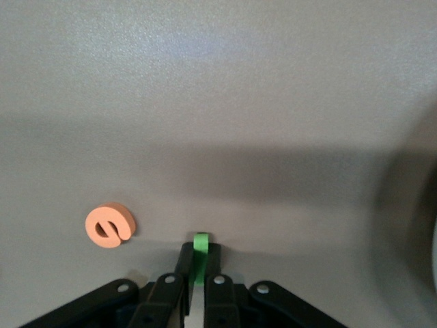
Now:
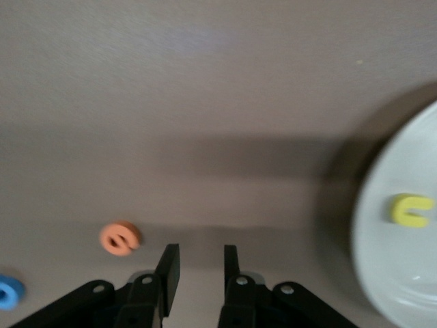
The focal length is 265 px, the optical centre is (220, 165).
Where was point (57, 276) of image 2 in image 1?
[30, 268]
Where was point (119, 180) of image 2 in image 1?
[113, 149]
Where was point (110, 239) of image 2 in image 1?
[97, 226]
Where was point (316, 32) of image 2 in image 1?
out of view
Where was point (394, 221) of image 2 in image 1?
out of view
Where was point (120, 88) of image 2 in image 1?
[122, 26]
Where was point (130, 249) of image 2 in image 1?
[120, 239]
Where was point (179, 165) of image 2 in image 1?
[192, 133]
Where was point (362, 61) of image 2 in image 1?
out of view
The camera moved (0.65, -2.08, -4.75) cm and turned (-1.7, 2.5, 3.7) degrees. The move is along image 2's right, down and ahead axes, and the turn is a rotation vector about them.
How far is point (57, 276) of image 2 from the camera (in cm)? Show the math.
Same point in image 1: (30, 268)
Lens distortion: small
Without the rotation = (30, 268) rotated by (1.7, -2.5, -3.7) degrees = (21, 275)
Disparity in x = 21 - 57 = -36 px
Pixels from centre = 21 - 220 = -199 px
Depth = (focal length * move right - pixels from centre * move ahead) / disparity = (265 * 0.65 - (-199) * (-4.75)) / (-36) = (172.25 - 945.25) / (-36) = -773 / (-36) = 21.5 cm
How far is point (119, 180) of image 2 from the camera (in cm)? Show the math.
Same point in image 1: (113, 149)
Lens distortion: small
Without the rotation = (113, 149) rotated by (1.7, -2.5, -3.7) degrees = (98, 148)
Disparity in y = 148 - 180 = -32 px
Pixels from centre = 148 - 165 = -17 px
Depth = (focal length * move down - pixels from centre * move ahead) / disparity = (265 * (-2.08) - (-17) * (-4.75)) / (-32) = (-551.2 - 80.75) / (-32) = -631.95 / (-32) = 19.7 cm
